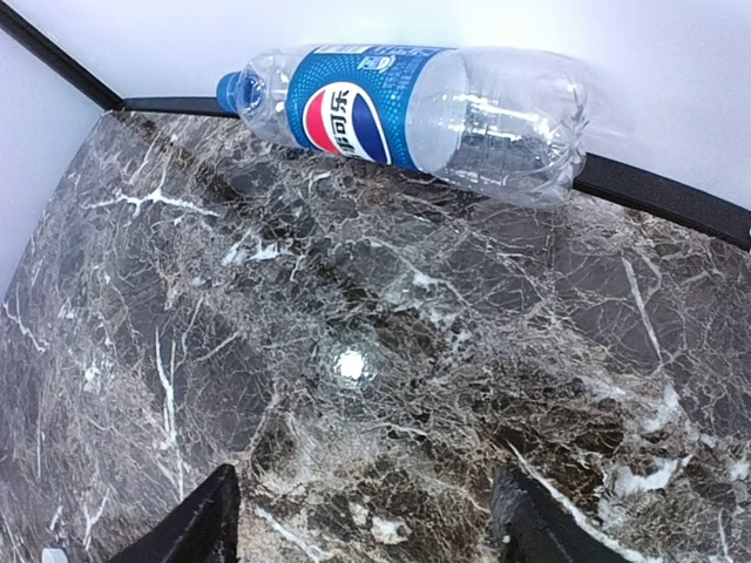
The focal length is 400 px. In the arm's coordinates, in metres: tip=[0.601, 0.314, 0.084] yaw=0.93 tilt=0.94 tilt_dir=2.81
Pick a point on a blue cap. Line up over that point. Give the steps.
Blue cap: pixel (228, 85)
Going straight down, the gripper lands at: (429, 473)
Error right in the image ~ -0.105 m
Error up in the image ~ 0.229 m
Image right, in the arm's axes = (cos(yaw), sin(yaw)) = (cos(0.93), sin(0.93)) = (0.598, 0.802)
Image up, in the arm's axes = (-sin(yaw), cos(yaw)) = (-0.802, 0.598)
Move = error right * image right + error up * image up = -0.105 * (0.598, 0.802) + 0.229 * (-0.802, 0.598) = (-0.246, 0.053) m
Target = tip + move = (0.601, 0.314) + (-0.246, 0.053) = (0.355, 0.367) m
Length of the move = sqrt((-0.246)**2 + 0.053**2) = 0.252 m
Lined up before the move (within 0.02 m)? 0.252 >= 0.02, so no
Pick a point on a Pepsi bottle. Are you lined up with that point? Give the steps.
Pepsi bottle: pixel (488, 120)
Going straight down, the gripper lands at: (429, 473)
Error right in the image ~ 0.046 m
Error up in the image ~ 0.116 m
Image right, in the arm's axes = (cos(yaw), sin(yaw)) = (cos(0.93), sin(0.93)) = (0.598, 0.802)
Image up, in the arm's axes = (-sin(yaw), cos(yaw)) = (-0.802, 0.598)
Move = error right * image right + error up * image up = 0.046 * (0.598, 0.802) + 0.116 * (-0.802, 0.598) = (-0.066, 0.106) m
Target = tip + move = (0.601, 0.314) + (-0.066, 0.106) = (0.535, 0.420) m
Length of the move = sqrt((-0.066)**2 + 0.106**2) = 0.125 m
Lined up (within 0.02 m)? 0.125 >= 0.02, so no
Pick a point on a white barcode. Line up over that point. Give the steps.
White barcode: pixel (326, 49)
Going straight down, the gripper lands at: (429, 473)
Error right in the image ~ -0.021 m
Error up in the image ~ 0.196 m
Image right, in the arm's axes = (cos(yaw), sin(yaw)) = (cos(0.93), sin(0.93)) = (0.598, 0.802)
Image up, in the arm's axes = (-sin(yaw), cos(yaw)) = (-0.802, 0.598)
Move = error right * image right + error up * image up = -0.021 * (0.598, 0.802) + 0.196 * (-0.802, 0.598) = (-0.170, 0.100) m
Target = tip + move = (0.601, 0.314) + (-0.170, 0.100) = (0.431, 0.414) m
Length of the move = sqrt((-0.170)**2 + 0.100**2) = 0.197 m
Lined up before the move (within 0.02 m)? 0.197 >= 0.02, so no
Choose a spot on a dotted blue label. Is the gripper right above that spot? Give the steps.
Dotted blue label: pixel (350, 90)
Going straight down, the gripper lands at: (429, 473)
Error right in the image ~ -0.009 m
Error up in the image ~ 0.156 m
Image right, in the arm's axes = (cos(yaw), sin(yaw)) = (cos(0.93), sin(0.93)) = (0.598, 0.802)
Image up, in the arm's axes = (-sin(yaw), cos(yaw)) = (-0.802, 0.598)
Move = error right * image right + error up * image up = -0.009 * (0.598, 0.802) + 0.156 * (-0.802, 0.598) = (-0.130, 0.086) m
Target = tip + move = (0.601, 0.314) + (-0.130, 0.086) = (0.471, 0.400) m
Length of the move = sqrt((-0.130)**2 + 0.086**2) = 0.156 m
Lined up (within 0.02 m)? 0.156 >= 0.02, so no
